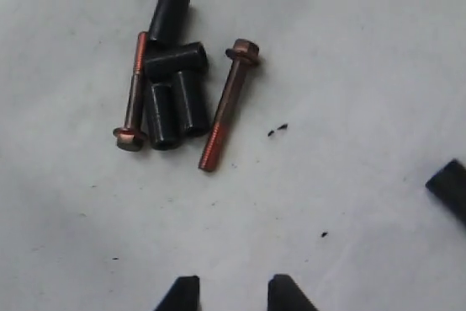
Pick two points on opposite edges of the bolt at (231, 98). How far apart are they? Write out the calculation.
Physical size ≈ 6.8 cm
Endpoints: (215, 168), (246, 40)
Size in the image = √((246 − 215)² + (168 − 40)²) = 132 px
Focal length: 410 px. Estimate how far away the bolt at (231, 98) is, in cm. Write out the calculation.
Distance = focal length × physical size ÷ size in the image = 410 × 6.8 ÷ 132 = 21.1 cm
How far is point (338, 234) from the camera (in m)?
0.200
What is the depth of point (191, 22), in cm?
23.6
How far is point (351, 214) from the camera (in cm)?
19.9
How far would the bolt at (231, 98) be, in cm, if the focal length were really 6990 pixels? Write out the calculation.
Distance = focal length × physical size ÷ size in the image = 6990 × 6.8 ÷ 132 = 360.1 cm
